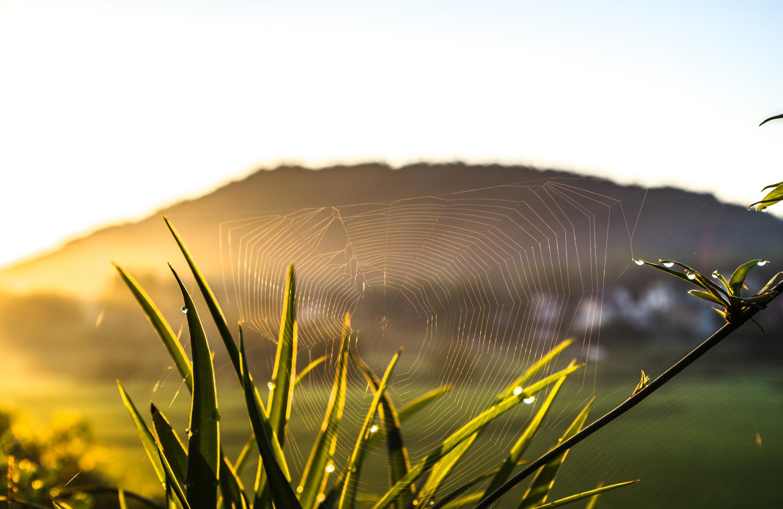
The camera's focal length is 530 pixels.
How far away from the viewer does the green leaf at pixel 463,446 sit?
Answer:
369 mm
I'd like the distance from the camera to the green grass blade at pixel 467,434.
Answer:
342 mm
